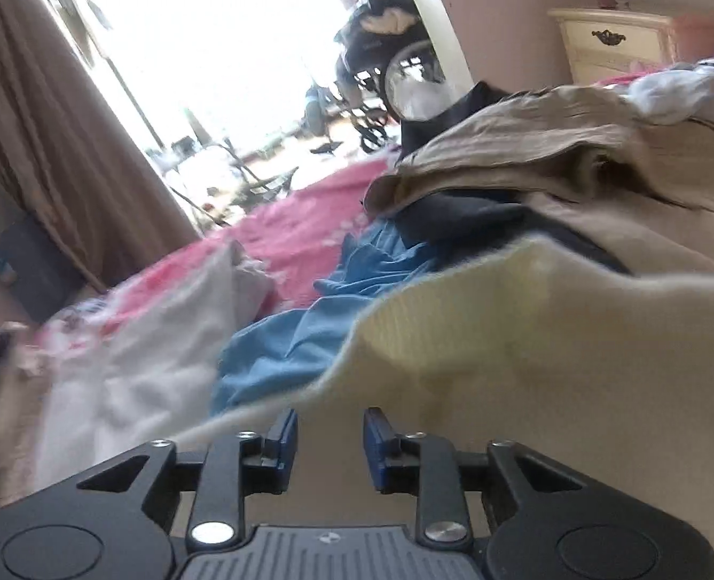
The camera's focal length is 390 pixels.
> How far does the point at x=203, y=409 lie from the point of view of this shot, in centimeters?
I'd say 26.3 cm.
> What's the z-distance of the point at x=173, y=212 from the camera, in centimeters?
Its depth is about 135.6 cm.
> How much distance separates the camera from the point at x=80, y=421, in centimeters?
Close to 31.5 cm.
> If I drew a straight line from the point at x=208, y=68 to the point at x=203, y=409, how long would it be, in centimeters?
I get 283.5 cm.
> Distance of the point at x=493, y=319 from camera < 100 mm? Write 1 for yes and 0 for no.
0
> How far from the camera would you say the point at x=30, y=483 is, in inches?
Somewhere near 10.0 in.
